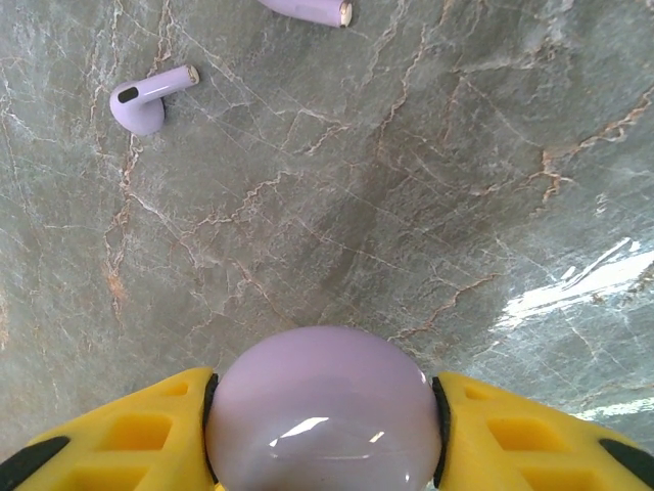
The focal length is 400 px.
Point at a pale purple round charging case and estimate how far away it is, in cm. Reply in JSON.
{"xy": [323, 408], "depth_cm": 7.0}
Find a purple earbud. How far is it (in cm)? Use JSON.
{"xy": [135, 102], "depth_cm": 11.9}
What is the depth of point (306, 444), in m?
0.070
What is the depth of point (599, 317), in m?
0.110
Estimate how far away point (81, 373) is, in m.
0.267
